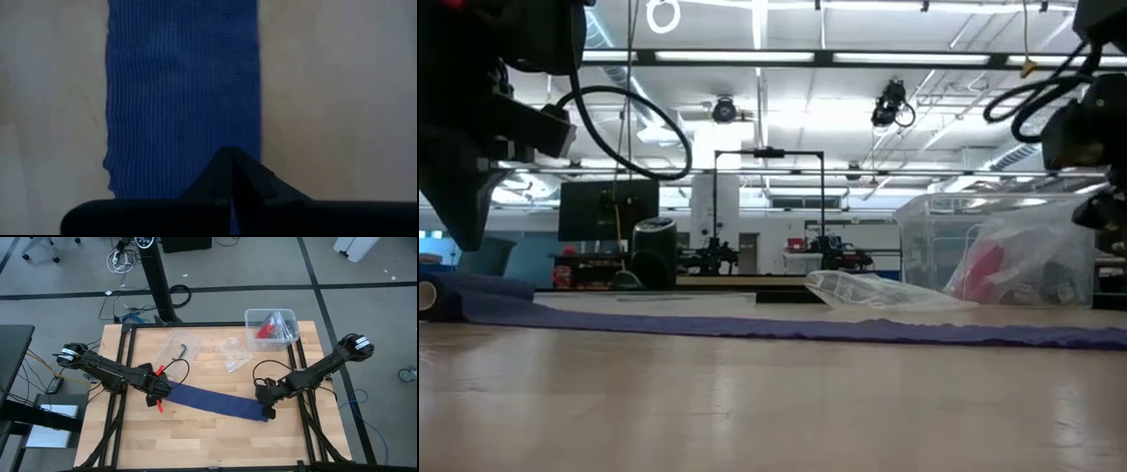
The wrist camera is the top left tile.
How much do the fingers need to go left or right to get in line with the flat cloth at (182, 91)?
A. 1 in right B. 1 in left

B

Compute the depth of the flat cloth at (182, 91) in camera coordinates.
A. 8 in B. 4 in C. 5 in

C

